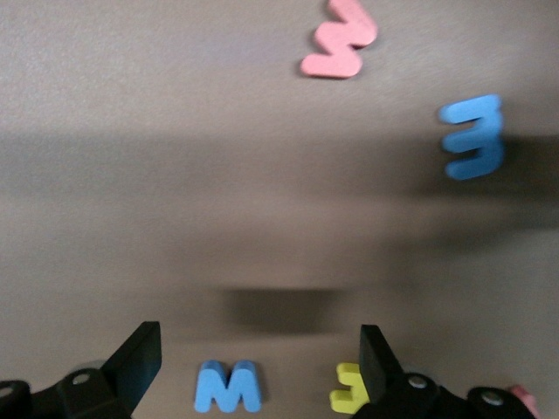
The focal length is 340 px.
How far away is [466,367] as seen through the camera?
0.20 metres

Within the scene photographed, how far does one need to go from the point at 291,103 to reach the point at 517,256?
146 mm

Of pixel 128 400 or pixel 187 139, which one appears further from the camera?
pixel 187 139

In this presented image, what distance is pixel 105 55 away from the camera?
0.487ft

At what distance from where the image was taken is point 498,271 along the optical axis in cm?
18.4

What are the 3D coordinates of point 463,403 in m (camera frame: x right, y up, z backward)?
(0.054, -0.057, -0.101)

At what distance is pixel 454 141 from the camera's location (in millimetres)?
160

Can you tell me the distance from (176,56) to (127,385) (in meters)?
0.14

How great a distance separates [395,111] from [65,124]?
15.5 cm

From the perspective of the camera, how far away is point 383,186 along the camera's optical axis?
16.9cm

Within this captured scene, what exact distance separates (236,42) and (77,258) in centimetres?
13.5

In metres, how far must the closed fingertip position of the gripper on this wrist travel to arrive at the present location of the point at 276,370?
0.05

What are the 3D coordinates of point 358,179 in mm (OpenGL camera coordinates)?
(38, 17, -168)

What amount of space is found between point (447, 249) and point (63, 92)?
0.20 meters

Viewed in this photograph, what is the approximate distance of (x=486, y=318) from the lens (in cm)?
19.2

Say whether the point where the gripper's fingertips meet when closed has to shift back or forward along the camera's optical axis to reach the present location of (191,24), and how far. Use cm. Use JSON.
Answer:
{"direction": "back", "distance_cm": 1.8}

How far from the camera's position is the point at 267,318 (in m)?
0.19

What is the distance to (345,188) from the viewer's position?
0.555ft

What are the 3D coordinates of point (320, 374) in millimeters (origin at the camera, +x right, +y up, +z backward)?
(23, -96, -200)

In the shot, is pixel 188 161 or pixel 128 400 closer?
pixel 128 400

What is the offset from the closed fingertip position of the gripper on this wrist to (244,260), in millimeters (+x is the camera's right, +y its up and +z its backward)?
(-10, 37, -14)

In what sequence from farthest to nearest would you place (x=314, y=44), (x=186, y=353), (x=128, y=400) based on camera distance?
(x=186, y=353), (x=314, y=44), (x=128, y=400)

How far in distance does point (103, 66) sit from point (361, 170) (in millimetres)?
128

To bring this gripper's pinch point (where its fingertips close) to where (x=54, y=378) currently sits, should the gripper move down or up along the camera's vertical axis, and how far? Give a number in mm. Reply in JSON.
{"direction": "down", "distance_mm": 35}

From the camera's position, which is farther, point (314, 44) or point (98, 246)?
point (98, 246)

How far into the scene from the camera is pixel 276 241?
0.577 ft

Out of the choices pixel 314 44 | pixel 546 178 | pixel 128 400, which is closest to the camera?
pixel 128 400
